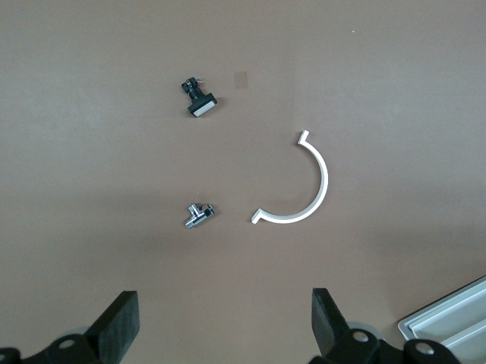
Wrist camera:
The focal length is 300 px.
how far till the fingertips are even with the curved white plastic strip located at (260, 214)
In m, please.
about 0.385 m
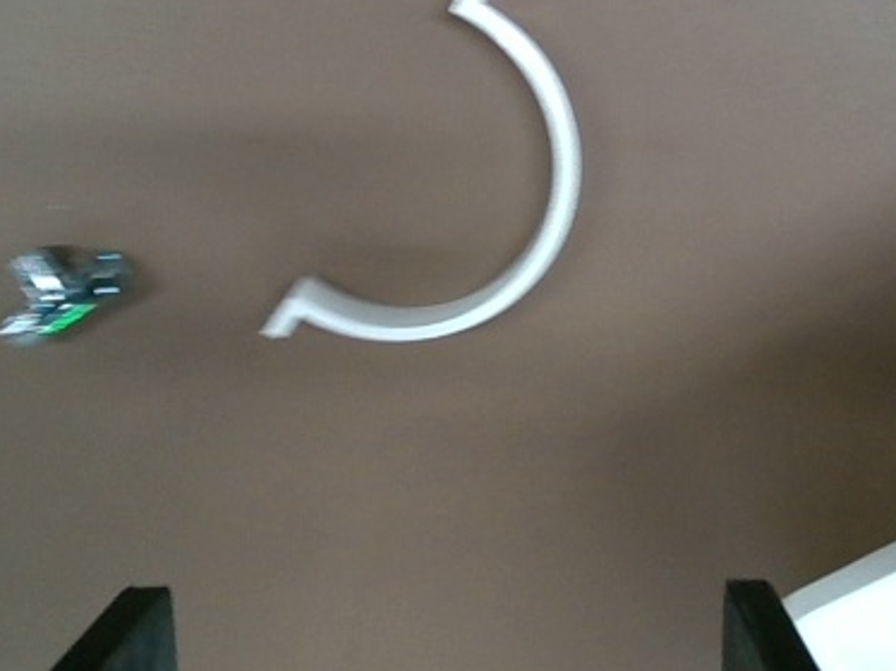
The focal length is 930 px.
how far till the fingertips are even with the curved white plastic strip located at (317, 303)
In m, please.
about 0.268 m
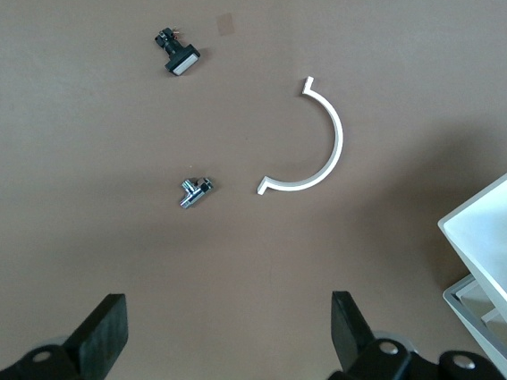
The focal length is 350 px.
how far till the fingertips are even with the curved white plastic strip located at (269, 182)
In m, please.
about 0.383 m
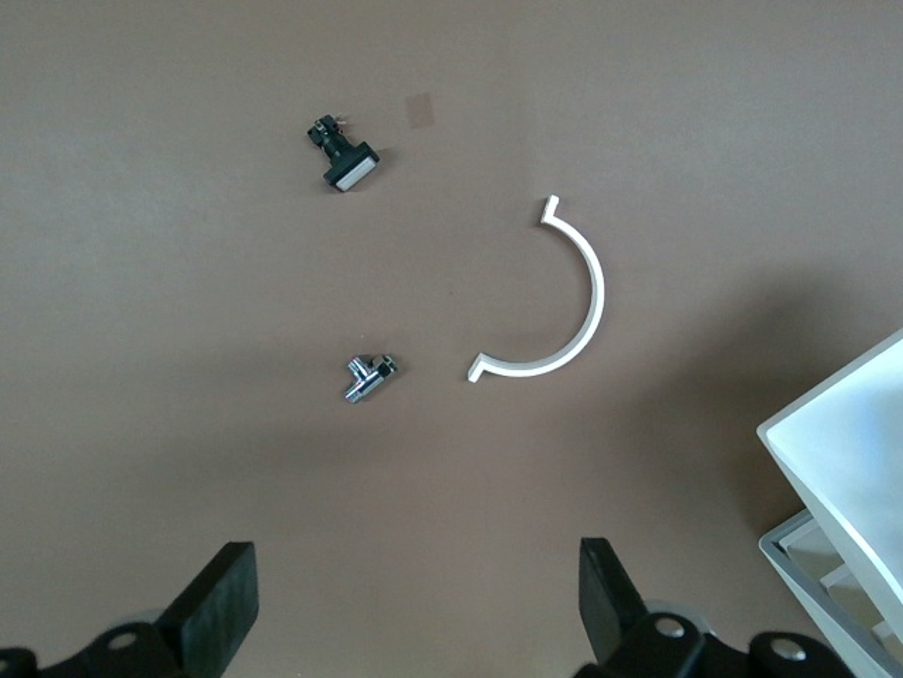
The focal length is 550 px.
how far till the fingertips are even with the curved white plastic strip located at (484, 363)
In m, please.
about 0.381 m
